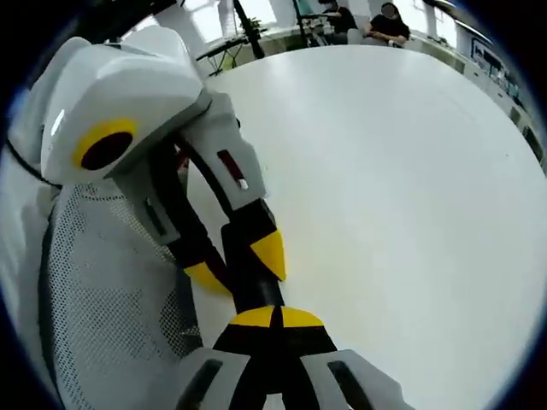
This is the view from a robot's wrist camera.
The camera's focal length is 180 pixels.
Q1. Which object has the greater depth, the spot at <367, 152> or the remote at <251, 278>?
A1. the spot at <367, 152>

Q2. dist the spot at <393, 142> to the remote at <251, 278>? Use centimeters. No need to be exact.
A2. approximately 22 cm

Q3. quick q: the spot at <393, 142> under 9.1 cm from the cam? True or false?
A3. false

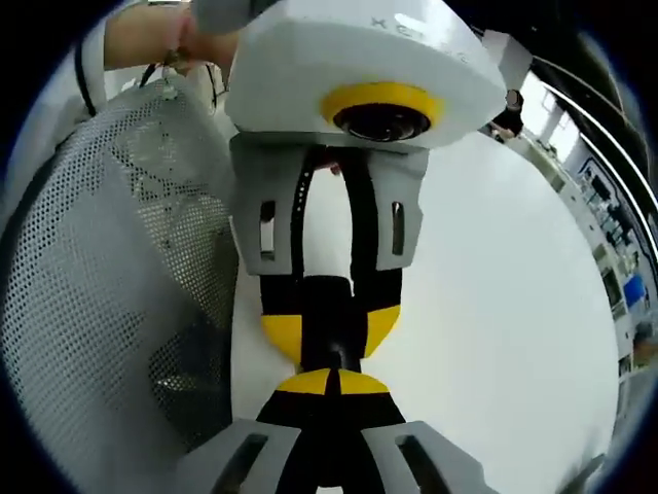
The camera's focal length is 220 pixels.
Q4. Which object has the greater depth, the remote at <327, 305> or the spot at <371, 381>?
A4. the remote at <327, 305>

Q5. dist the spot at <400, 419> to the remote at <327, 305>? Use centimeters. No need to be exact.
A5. approximately 10 cm

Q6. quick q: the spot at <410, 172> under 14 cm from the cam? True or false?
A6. true

